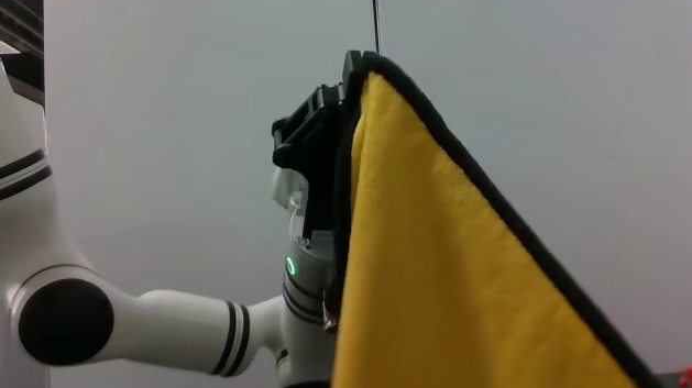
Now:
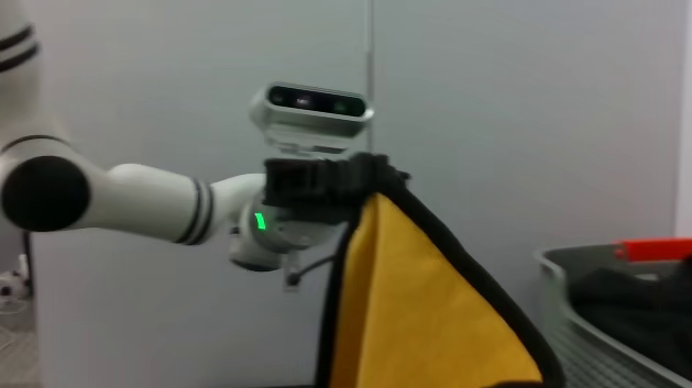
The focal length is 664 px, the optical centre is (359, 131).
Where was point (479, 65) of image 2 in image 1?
[505, 186]
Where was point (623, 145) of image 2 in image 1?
[680, 262]
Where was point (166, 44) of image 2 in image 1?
[185, 189]
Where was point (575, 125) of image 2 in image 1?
[622, 244]
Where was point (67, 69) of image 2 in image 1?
[89, 223]
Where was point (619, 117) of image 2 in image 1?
[671, 231]
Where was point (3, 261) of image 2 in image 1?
out of view
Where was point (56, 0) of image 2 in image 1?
[81, 156]
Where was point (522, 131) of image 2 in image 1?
[562, 253]
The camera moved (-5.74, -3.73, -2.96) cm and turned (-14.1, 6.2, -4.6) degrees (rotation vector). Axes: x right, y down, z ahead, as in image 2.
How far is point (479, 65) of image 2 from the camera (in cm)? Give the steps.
Same point in image 1: (505, 186)
Lens distortion: small
Corrected for the turn = (505, 186) rotated by (14.1, -6.2, 4.6) degrees = (433, 31)
Disparity in x = 433 - 479 = -46 px
Pixels from centre = 433 - 359 = 74 px
Depth = (focal length · move right - pixels from centre · move ahead) / disparity = (664 · (-5.74) - 74 · (-2.96)) / (-46) = (-3811.36 - (-219.04)) / (-46) = -3592.32 / (-46) = 78.1 cm
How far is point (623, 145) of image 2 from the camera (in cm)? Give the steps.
Same point in image 1: (680, 262)
Lens distortion: small
Corrected for the turn = (680, 262) rotated by (14.1, -6.2, 4.6) degrees = (585, 116)
Disparity in x = 585 - 623 = -38 px
Pixels from centre = 585 - 359 = 226 px
Depth = (focal length · move right - pixels from centre · move ahead) / disparity = (664 · (-5.74) - 226 · (-2.96)) / (-38) = (-3811.36 - (-668.96)) / (-38) = -3142.4 / (-38) = 82.7 cm
